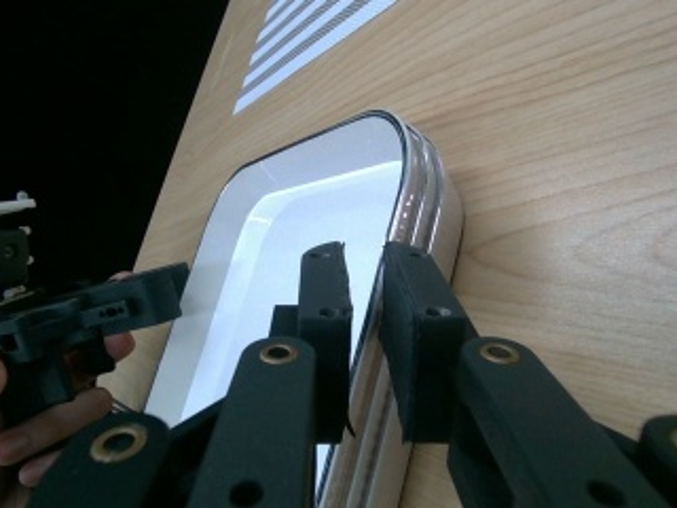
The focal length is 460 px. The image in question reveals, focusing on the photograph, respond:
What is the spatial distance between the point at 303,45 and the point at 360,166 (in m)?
0.165

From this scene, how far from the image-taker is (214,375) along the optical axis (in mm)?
223

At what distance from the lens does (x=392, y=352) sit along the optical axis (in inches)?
3.33

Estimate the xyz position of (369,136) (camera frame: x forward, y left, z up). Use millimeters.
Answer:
(158, -10, 40)

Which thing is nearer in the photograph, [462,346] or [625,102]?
[462,346]

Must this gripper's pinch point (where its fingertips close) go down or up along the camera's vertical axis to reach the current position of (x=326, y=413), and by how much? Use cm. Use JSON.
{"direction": "down", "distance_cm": 2.0}

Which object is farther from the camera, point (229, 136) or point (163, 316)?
point (229, 136)

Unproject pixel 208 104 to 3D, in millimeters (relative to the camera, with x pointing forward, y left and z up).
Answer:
(472, 135, 155)

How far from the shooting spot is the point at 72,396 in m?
0.220

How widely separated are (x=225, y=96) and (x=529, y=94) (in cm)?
34.4

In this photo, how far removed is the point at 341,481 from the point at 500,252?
2.84 inches

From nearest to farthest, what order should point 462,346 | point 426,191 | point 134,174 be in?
1. point 462,346
2. point 426,191
3. point 134,174

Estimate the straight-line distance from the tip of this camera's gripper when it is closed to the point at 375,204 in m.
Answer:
0.063

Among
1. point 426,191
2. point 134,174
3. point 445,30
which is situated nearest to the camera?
point 426,191

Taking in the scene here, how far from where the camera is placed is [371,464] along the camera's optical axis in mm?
94

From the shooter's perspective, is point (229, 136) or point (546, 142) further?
point (229, 136)

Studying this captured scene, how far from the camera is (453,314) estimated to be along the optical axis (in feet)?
0.237

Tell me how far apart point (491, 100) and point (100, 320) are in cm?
18.8

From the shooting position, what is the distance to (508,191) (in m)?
0.131

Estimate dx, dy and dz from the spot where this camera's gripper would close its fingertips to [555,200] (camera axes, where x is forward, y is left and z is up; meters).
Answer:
(0.006, -0.050, 0.020)

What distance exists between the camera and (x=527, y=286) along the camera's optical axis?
11.6 centimetres

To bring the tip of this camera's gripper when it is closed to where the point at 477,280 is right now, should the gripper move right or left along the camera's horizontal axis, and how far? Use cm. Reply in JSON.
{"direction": "right", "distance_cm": 3.3}

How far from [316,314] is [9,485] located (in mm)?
257

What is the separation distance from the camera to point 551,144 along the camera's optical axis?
0.124 metres

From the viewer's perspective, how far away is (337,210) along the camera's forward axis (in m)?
0.188

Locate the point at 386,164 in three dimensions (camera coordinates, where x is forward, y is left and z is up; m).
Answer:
(0.170, -0.017, 0.033)

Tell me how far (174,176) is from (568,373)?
46.1 cm
